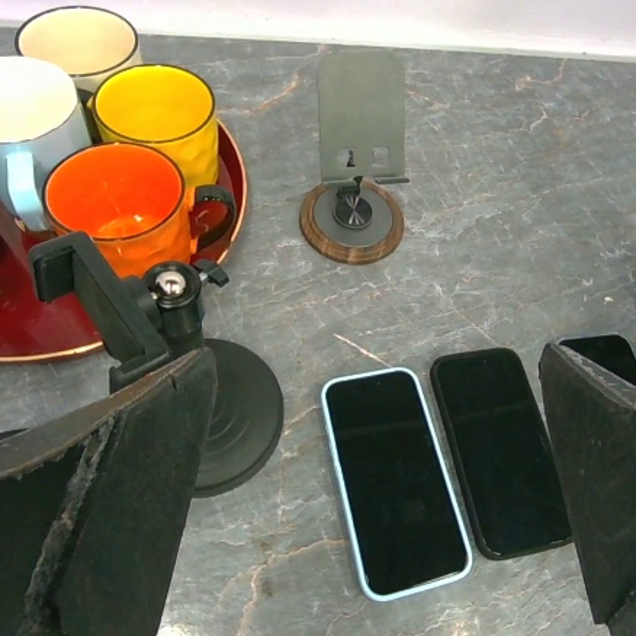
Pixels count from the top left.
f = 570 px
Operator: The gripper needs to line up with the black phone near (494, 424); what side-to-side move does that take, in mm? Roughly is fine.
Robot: Right by 84 millimetres
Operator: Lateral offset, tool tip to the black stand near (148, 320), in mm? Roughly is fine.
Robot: Left by 97 millimetres
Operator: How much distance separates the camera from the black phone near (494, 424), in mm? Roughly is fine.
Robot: 425 millimetres
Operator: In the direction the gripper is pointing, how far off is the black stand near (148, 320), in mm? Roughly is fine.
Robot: 61 millimetres
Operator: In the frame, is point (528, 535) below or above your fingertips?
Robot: Below
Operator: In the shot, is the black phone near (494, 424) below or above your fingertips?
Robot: Below
